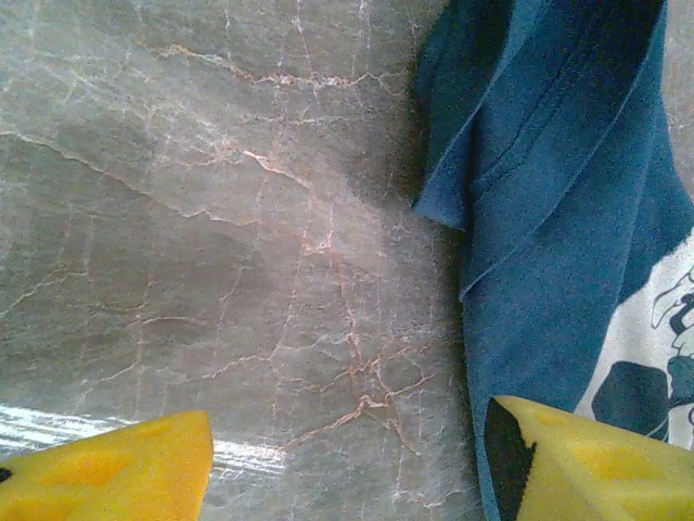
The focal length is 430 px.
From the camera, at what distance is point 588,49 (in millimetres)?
130

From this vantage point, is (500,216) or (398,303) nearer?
(500,216)

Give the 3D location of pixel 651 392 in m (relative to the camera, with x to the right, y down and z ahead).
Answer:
(0.156, 0.066, 0.213)

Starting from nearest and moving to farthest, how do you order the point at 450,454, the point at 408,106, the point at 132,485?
the point at 132,485 < the point at 408,106 < the point at 450,454

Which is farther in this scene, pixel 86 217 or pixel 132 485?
pixel 86 217

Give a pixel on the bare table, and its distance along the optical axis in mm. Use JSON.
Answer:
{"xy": [195, 250], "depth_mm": 125}

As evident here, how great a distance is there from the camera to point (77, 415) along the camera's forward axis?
0.385ft

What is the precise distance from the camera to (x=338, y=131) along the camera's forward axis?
0.460 feet

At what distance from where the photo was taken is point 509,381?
160 mm

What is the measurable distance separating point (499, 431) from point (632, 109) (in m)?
0.117

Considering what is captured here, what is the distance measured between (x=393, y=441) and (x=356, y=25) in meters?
0.158

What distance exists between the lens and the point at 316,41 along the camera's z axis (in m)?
0.131

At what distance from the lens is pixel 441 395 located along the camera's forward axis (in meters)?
0.188

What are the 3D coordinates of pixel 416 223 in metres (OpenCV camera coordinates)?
(0.029, -0.015, 0.163)

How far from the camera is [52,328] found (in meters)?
0.111

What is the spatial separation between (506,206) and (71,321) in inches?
5.12

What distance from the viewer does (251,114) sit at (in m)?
0.125

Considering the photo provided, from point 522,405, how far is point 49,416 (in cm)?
12.0
